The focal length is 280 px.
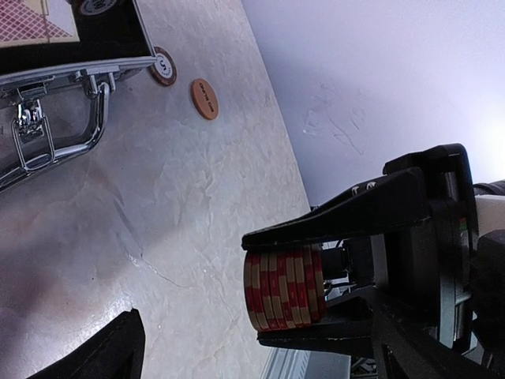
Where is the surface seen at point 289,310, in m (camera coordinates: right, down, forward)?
(0.014, 0.047, 0.101)

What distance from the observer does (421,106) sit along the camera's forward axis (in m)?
0.55

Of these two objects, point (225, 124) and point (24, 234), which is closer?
point (24, 234)

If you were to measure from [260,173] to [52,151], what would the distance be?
0.30m

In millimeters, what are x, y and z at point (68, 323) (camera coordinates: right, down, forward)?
(-93, 67, 108)

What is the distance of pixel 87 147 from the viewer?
0.13m

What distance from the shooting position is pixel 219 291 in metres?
0.24

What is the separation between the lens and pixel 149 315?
0.523ft

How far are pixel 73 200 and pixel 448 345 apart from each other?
0.20m

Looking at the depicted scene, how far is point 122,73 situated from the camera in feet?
0.53

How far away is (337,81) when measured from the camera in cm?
59.1

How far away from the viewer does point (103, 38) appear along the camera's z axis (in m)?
0.13

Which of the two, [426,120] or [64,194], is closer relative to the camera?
[64,194]

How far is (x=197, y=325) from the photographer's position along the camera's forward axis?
0.655 ft

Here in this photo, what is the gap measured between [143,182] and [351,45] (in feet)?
1.88

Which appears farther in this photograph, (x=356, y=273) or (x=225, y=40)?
(x=356, y=273)

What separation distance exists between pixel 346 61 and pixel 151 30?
1.595 ft

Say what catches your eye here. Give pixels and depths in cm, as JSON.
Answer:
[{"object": "handle", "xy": [99, 118], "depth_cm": 13.6}]
